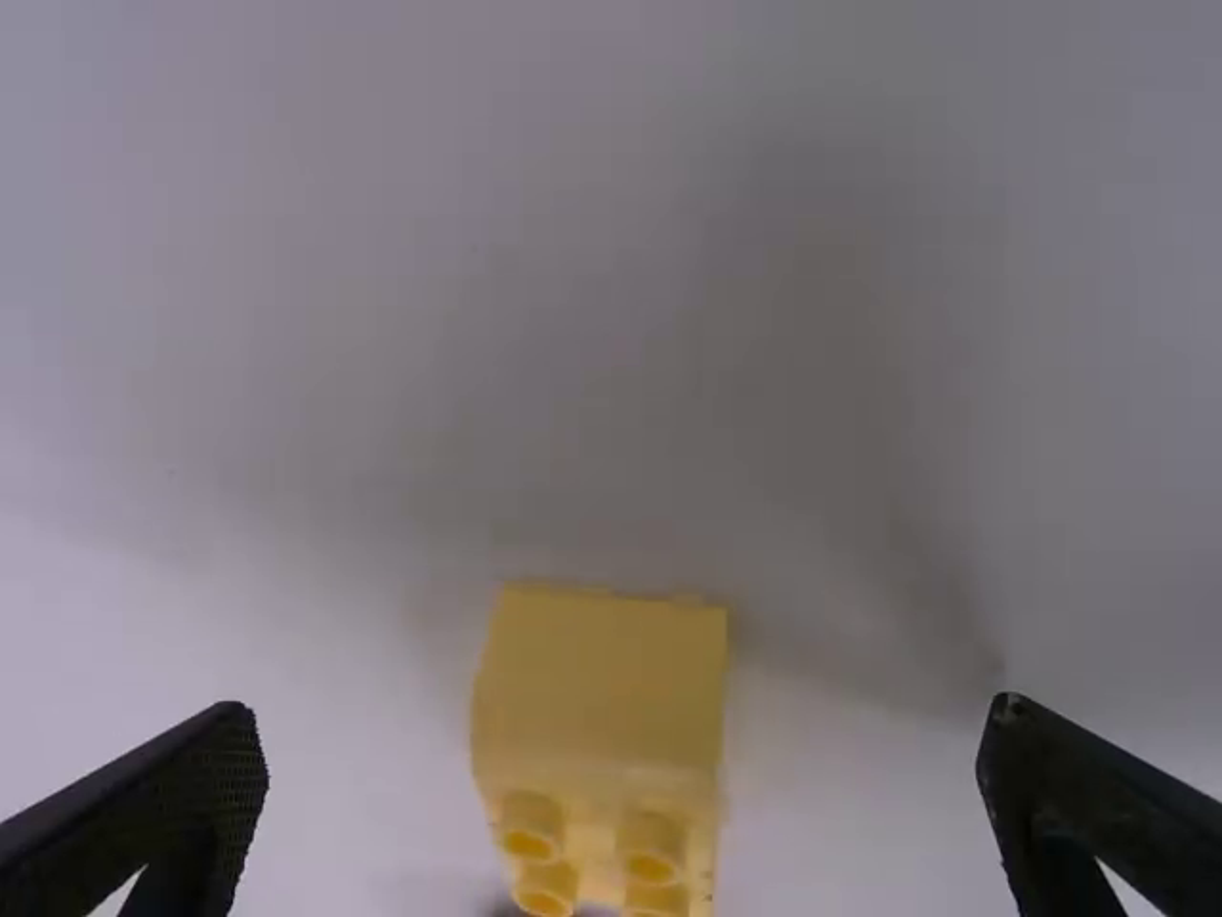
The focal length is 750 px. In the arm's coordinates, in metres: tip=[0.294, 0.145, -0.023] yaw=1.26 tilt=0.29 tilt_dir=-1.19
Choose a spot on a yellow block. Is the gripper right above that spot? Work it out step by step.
Yellow block: pixel (602, 669)
Going straight down, the gripper lands at: (618, 741)
Gap right in the image ~ -0.003 m
Gap up in the image ~ 0.007 m
Image right, in the arm's axes = (cos(yaw), sin(yaw)) = (cos(1.26), sin(1.26)) = (0.306, 0.952)
Image up, in the arm's axes = (-sin(yaw), cos(yaw)) = (-0.952, 0.306)
Move = gap right * image right + gap up * image up = -0.003 * (0.306, 0.952) + 0.007 * (-0.952, 0.306) = (-0.008, -0.001) m
Target = tip + move = (0.294, 0.145) + (-0.008, -0.001) = (0.286, 0.144) m
Distance to move = sqrt((-0.008)**2 + (-0.001)**2) = 0.008 m
Lined up (within 0.02 m)? 0.008 < 0.02, so yes
